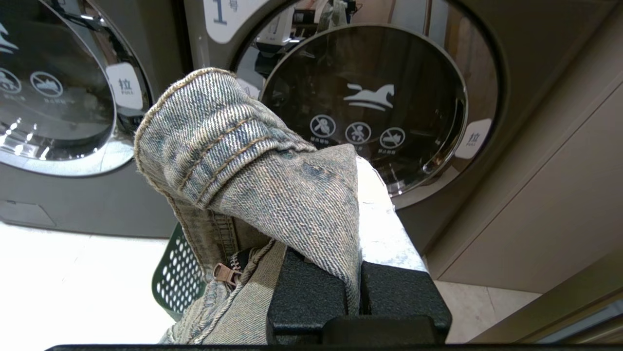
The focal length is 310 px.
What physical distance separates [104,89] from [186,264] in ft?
1.462

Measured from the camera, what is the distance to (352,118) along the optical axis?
654 millimetres

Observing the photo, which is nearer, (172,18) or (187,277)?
(172,18)

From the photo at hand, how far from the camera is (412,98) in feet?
2.027

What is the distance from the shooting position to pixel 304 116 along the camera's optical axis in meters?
0.657

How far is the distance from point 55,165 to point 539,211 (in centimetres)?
121.1

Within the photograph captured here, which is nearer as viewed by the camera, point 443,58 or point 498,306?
point 443,58

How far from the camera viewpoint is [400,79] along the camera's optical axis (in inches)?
23.22

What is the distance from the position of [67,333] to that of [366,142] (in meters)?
0.927

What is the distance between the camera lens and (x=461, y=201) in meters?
0.838

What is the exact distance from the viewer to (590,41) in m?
0.568

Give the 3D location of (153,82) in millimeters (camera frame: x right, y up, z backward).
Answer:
(-319, 187, -645)

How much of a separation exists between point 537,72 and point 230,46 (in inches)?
21.33

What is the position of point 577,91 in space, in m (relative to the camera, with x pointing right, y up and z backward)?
(0.511, 0.162, -0.609)

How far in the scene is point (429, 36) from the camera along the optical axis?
523 mm

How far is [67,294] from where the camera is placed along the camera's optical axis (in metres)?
0.917

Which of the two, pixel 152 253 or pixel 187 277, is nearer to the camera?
pixel 187 277
